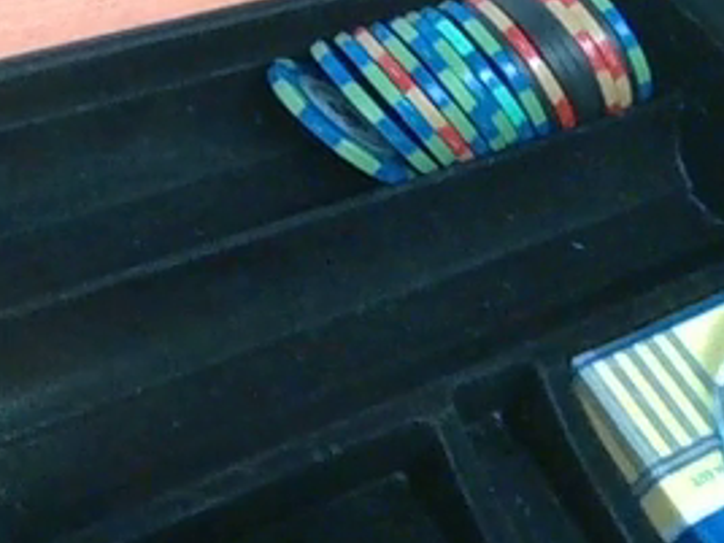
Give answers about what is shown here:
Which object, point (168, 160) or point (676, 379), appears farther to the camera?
point (168, 160)

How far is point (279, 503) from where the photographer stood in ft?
0.62

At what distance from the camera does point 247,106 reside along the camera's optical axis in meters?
0.24

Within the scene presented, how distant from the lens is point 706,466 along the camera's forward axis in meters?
0.20

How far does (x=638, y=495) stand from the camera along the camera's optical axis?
0.20m

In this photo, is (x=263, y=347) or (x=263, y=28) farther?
(x=263, y=28)

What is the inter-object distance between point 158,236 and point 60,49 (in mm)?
44

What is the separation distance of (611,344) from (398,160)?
0.06 m

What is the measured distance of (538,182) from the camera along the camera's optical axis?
0.24 metres

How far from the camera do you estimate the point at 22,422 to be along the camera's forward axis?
0.19m

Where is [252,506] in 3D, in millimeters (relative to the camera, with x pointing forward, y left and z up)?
(186, 19, -40)

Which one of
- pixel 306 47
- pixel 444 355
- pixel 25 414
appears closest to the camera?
pixel 25 414

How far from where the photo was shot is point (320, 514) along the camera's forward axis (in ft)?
0.65

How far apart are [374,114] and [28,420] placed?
0.09 meters

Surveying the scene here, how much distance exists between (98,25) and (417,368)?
127mm

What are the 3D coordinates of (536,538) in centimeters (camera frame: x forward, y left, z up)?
(19.9, -3.1, -4.7)

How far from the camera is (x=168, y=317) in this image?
0.20 meters

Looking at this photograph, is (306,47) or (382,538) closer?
(382,538)

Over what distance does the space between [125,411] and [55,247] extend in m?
0.04

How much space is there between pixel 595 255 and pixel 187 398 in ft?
0.33

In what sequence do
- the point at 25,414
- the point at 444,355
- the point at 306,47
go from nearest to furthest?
the point at 25,414 < the point at 444,355 < the point at 306,47

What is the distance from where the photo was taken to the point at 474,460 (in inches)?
7.80

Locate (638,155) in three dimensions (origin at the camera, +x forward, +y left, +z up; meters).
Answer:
(0.253, -0.065, 0.028)
